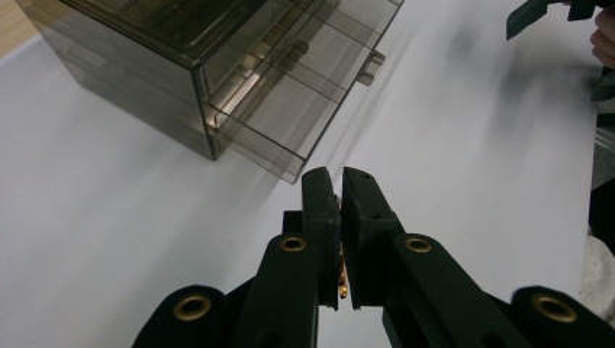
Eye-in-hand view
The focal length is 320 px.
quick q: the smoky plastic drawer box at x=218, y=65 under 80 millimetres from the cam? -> No
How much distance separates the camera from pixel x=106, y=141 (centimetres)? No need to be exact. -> Its depth is about 24 centimetres.
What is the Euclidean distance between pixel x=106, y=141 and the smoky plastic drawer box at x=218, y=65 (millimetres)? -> Best guess: 130 millimetres.
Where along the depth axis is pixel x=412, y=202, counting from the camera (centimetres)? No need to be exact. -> The camera is 26 centimetres from pixel x=412, y=202.
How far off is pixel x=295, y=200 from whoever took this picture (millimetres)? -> That's 247 millimetres.
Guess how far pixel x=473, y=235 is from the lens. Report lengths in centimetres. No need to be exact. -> It's roughly 26 centimetres from the lens.
